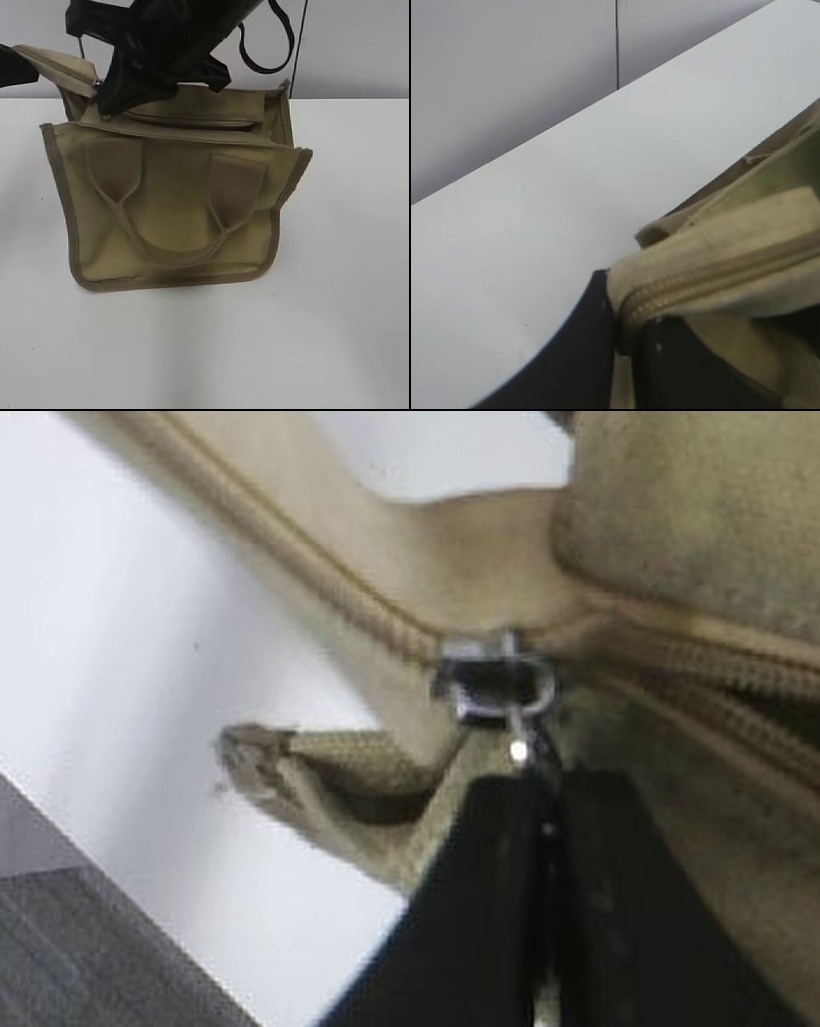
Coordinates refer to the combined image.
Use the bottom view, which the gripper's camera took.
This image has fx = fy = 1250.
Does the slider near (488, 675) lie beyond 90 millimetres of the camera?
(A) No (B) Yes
B
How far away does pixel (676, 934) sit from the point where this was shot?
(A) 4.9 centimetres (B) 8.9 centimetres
B
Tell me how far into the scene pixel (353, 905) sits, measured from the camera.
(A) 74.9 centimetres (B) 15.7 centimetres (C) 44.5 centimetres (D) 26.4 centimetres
C
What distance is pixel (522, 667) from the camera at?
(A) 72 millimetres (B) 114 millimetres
B
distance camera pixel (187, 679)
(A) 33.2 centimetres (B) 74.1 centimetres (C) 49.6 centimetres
C
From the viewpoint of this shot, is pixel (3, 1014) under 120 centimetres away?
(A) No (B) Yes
A
